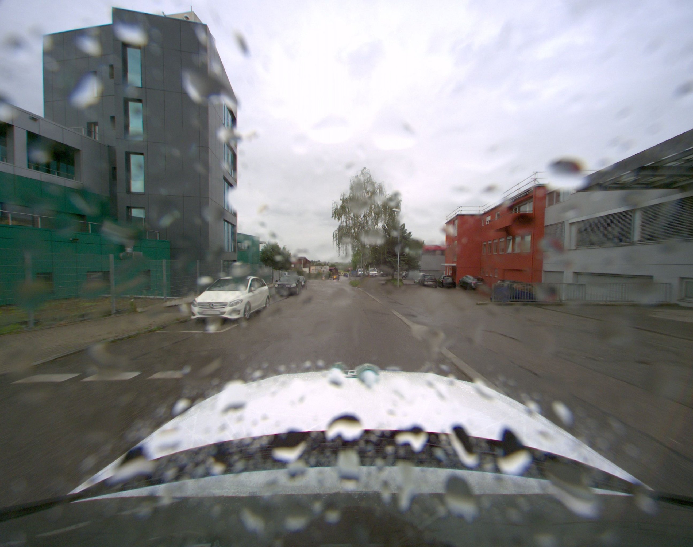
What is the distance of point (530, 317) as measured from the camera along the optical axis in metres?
8.82

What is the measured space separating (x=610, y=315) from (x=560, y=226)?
43.8ft

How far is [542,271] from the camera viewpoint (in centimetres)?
2147

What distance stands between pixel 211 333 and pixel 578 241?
883 inches

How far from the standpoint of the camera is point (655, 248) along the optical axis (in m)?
12.4

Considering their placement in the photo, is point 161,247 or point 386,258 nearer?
point 161,247

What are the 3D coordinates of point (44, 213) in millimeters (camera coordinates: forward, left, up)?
(19262, 22810, 4270)

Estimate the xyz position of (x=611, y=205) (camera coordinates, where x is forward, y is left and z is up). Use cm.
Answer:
(1497, -1502, 378)

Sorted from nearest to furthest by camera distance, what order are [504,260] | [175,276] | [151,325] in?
[151,325], [175,276], [504,260]

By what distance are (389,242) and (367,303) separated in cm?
2012

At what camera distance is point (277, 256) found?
49.8 metres

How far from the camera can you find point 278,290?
65.0 ft

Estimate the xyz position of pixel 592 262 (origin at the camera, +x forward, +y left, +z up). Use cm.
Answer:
(1630, -1517, 58)

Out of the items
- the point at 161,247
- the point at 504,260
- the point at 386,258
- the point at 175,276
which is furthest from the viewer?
the point at 386,258

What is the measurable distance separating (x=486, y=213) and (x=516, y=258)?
10.1 meters

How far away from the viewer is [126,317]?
30.5ft

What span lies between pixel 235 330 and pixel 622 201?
66.8ft

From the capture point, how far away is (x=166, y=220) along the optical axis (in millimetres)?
20664

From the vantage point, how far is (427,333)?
21.2 ft

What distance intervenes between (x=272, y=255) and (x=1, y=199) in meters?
34.8

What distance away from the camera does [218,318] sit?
847 centimetres

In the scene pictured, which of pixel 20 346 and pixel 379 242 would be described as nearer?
pixel 20 346
